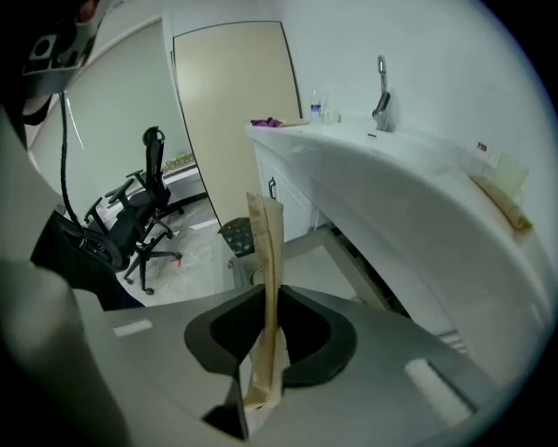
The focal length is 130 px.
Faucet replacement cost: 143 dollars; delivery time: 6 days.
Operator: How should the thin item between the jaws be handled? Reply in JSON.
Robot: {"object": "thin tan paper-like strip", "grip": "light but steady", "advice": "keep it upright and avoid crushing or bending it"}
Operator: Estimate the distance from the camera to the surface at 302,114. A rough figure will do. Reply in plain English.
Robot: About 35 in.
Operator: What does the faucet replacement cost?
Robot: The faucet replacement costs 143 dollars.
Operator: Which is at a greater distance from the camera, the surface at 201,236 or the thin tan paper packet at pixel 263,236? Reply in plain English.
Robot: The surface at 201,236 is the farther one.
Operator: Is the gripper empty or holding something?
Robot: Holding something
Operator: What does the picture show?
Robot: A gripper holds a thin tan paper-like strip in a room with a white sink counter, a faucet and black office chairs.
